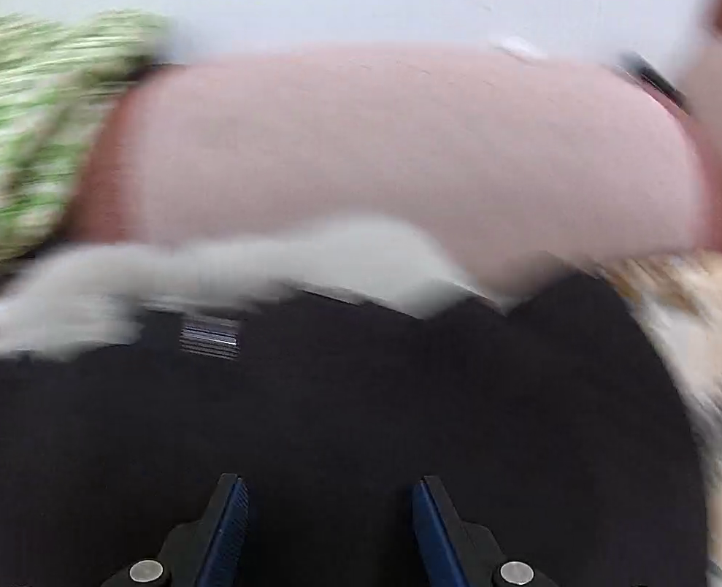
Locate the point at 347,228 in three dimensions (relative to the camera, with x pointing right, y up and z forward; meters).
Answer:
(-0.007, 0.039, 0.265)

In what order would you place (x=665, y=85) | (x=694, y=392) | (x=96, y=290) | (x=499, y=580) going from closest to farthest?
(x=499, y=580)
(x=96, y=290)
(x=694, y=392)
(x=665, y=85)

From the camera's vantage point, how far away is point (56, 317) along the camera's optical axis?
0.225m

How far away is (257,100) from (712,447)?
1.569 feet

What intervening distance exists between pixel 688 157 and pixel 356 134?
1.308 feet

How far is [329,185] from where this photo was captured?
38.6 cm

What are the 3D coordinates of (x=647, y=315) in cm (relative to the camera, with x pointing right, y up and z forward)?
(27.9, -1.0, 37.4)

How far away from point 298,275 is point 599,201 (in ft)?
1.094

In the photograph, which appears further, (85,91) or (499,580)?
(85,91)

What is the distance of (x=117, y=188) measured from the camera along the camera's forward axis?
37.9cm

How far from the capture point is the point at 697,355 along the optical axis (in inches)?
12.65

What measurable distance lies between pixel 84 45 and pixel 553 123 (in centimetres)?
51.1

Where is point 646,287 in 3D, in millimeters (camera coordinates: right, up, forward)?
(303, 19, 409)

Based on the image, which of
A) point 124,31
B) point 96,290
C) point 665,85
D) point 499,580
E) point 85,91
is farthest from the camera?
point 665,85

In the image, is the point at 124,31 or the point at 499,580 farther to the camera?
the point at 124,31

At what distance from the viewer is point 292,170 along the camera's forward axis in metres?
0.383

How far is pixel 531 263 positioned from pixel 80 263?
1.285 ft

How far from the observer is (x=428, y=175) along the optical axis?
0.393 meters

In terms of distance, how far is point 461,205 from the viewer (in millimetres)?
402

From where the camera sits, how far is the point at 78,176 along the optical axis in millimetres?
382

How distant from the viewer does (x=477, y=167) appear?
1.299 ft

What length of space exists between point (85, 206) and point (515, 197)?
0.418m

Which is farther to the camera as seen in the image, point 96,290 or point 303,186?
point 303,186
